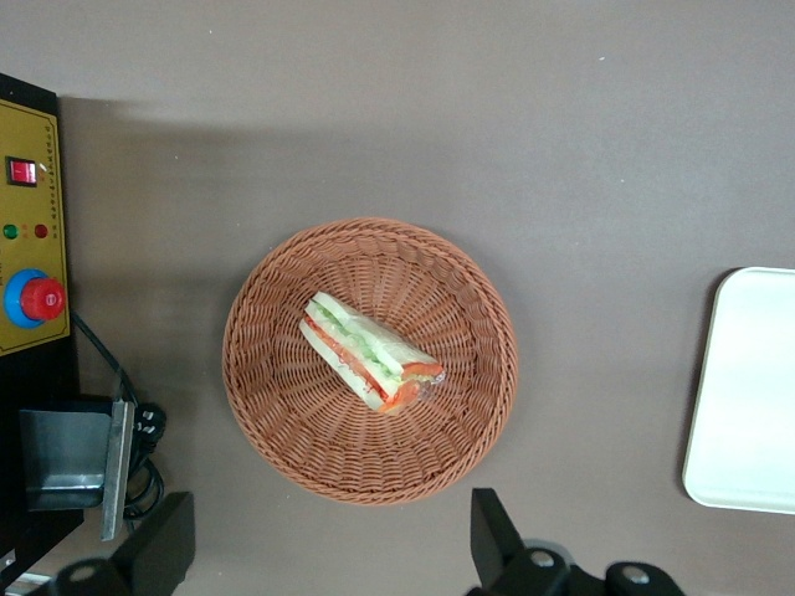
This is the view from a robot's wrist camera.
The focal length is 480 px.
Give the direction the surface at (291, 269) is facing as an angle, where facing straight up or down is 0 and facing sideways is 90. ~61 deg
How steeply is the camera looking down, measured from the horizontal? ~81 deg
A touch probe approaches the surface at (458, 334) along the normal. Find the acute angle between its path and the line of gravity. ~7 deg
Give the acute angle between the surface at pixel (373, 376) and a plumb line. ~53 deg
